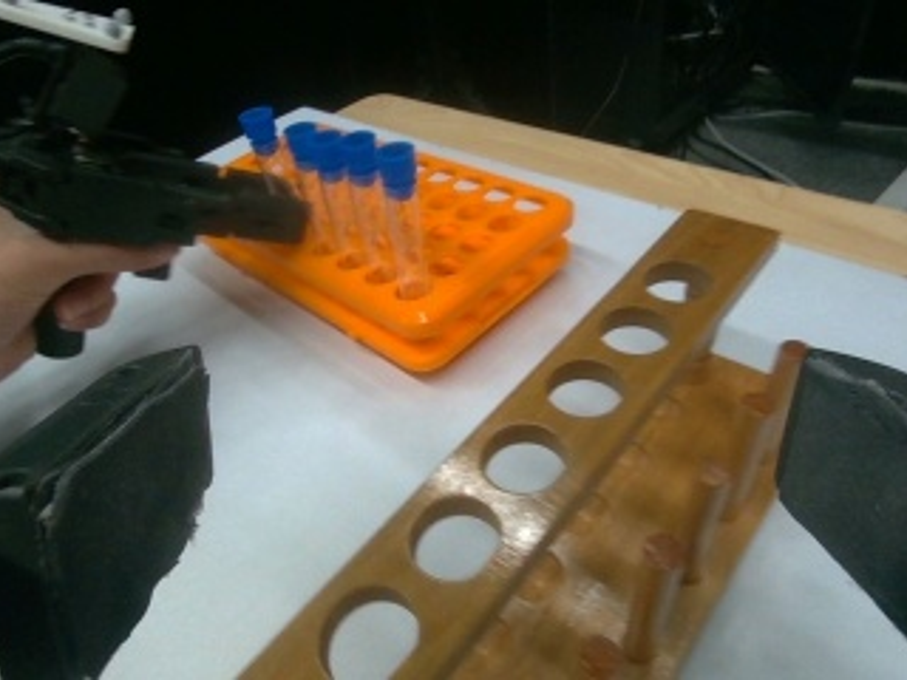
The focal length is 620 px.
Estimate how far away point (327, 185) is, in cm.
28.2
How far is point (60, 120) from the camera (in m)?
0.264
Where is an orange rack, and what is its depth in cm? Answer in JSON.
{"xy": [494, 219], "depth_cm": 32.9}
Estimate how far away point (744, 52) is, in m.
1.838
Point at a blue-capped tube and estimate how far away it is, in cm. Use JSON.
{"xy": [395, 154], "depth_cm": 24.8}
